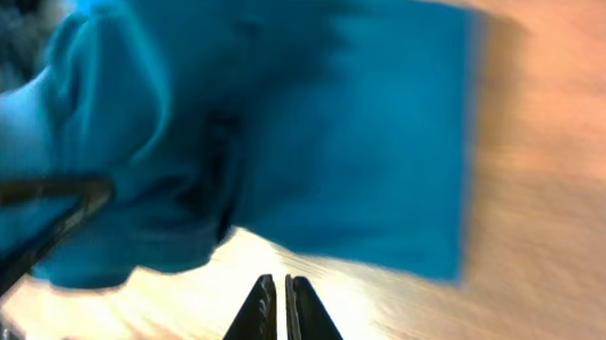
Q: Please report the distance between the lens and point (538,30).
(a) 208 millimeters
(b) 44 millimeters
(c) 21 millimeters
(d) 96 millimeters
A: a
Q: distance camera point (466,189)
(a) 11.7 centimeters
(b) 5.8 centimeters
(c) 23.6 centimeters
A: c
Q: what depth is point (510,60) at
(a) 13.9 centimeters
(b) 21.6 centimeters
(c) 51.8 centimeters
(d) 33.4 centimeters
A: b
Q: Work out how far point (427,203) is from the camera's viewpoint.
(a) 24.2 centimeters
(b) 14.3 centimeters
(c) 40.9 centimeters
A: a
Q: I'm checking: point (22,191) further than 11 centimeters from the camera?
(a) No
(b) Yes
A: b
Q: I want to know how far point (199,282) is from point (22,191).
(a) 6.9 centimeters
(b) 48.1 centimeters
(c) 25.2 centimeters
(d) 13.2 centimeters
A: c
